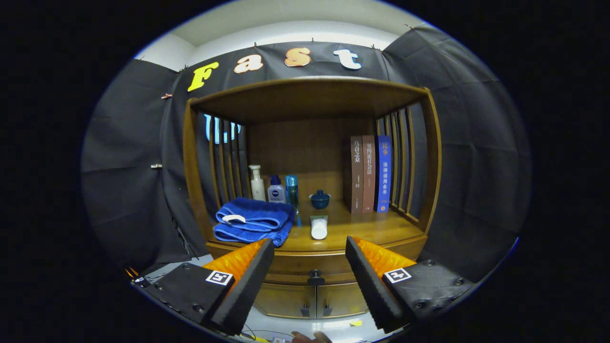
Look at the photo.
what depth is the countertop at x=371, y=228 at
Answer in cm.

approx. 35.2 centimeters

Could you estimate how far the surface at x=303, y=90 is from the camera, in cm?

approx. 28.2 centimeters

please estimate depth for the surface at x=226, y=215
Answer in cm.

approx. 32.3 centimeters

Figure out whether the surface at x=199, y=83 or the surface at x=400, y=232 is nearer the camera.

the surface at x=400, y=232

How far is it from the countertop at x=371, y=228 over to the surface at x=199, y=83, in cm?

approx. 162.4 centimeters

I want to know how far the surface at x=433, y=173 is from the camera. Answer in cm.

approx. 25.3 centimeters

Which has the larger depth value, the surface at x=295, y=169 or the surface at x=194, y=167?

the surface at x=295, y=169

